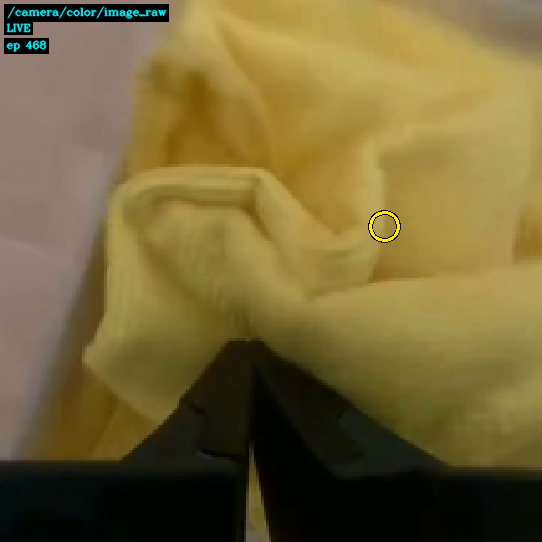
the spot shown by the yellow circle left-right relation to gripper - right
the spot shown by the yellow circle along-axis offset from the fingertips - 0.8 cm
